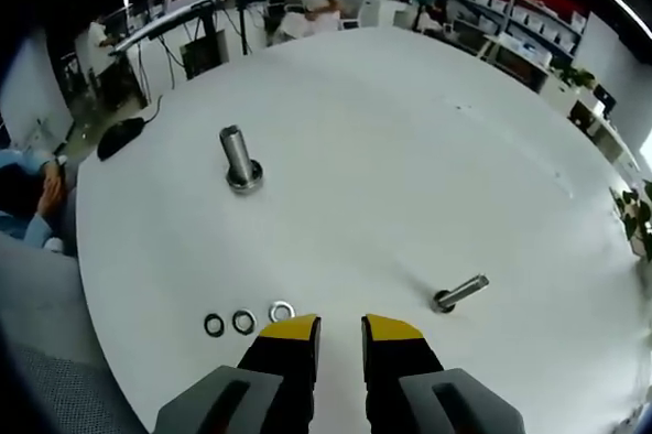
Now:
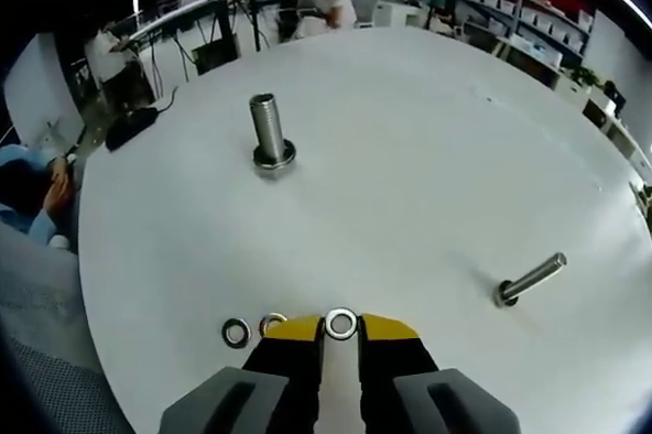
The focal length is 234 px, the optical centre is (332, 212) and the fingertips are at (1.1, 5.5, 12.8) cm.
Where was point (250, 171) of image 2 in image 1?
[224, 188]
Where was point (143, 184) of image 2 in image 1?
[134, 196]
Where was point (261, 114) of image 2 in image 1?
[230, 145]
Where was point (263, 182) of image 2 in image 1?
[235, 198]
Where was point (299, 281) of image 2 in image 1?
[262, 284]
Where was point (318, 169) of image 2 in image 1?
[285, 184]
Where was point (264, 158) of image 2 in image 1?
[235, 178]
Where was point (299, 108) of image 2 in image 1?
[272, 121]
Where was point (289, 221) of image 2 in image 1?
[256, 234]
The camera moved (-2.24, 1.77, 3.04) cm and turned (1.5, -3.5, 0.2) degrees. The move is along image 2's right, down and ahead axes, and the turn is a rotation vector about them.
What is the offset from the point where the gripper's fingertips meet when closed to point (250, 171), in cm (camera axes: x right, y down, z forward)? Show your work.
Same point in image 1: (224, 188)
Lens distortion: small
With the camera's turn undone = (224, 188) rotated by (-1.5, 3.5, -0.2) degrees = (241, 195)
Shift in y = 195 - 171 = 24 px
Pixels from centre = 195 - 212 = -17 px
Depth = (focal length * move down - pixels from centre * move ahead) / shift = (234 * 1.77 - (-17) * 3.04) / 24 = (414.18 - (-51.68)) / 24 = 465.86 / 24 = 19.4 cm
Right of the camera ≈ -7.2 cm
Down from the camera ≈ -3.7 cm
From the fingertips = (right, down, depth) - fingertips = (-7.2, -3.7, 19.4) - (1.1, 5.5, 12.8) = (-8.3, -9.2, 6.6) cm
Would the fingertips close on that exact spot? no
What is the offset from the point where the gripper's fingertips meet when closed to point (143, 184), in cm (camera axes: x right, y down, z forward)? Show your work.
Same point in image 1: (134, 196)
Lens distortion: too large to triangulate
Depth by eye ≈ 19.2 cm
Right of the camera ≈ -20.7 cm
Down from the camera ≈ -3.1 cm
From the fingertips = (right, down, depth) - fingertips = (-20.7, -3.1, 19.2) - (1.1, 5.5, 12.8) = (-21.8, -8.6, 6.4) cm
Would the fingertips close on that exact spot? no
